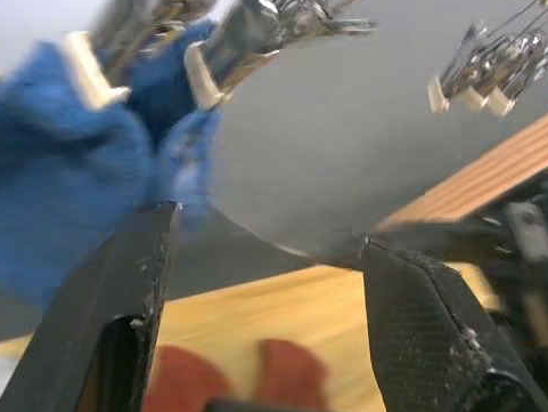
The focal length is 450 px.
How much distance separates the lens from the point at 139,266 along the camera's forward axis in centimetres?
7.0

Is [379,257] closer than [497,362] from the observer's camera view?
No

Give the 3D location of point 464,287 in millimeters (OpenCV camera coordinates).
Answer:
(33, 14, 80)

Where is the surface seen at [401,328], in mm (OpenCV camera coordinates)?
(23, 22, 82)

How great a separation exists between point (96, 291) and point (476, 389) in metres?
0.057

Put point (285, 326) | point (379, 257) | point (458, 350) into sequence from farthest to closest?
point (285, 326) → point (379, 257) → point (458, 350)

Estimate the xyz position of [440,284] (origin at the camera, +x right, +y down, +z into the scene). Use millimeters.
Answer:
(29, 14, 79)

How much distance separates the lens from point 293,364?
339mm

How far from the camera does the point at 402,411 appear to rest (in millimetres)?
77

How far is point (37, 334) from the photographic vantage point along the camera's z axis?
0.190 ft

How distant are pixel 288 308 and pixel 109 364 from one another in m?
0.320

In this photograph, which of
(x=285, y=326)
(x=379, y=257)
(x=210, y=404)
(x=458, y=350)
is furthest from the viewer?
(x=285, y=326)

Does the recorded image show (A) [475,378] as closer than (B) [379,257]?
Yes

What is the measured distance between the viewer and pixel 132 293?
0.065m

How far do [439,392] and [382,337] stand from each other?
0.020m

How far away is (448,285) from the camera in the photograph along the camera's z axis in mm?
79

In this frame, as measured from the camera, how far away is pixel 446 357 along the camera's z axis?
0.070 metres

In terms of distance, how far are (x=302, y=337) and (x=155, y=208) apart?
0.949ft

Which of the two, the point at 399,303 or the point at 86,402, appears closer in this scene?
the point at 86,402

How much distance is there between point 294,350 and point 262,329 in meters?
0.030

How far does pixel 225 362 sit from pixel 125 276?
0.272 meters

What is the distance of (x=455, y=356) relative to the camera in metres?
0.068

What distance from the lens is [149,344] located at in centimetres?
6.4
